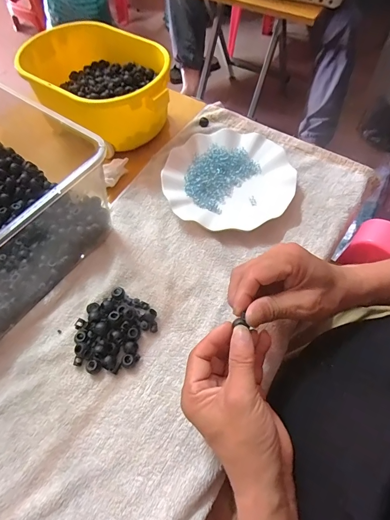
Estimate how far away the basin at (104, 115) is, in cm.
50.5
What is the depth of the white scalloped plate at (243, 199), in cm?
46.2
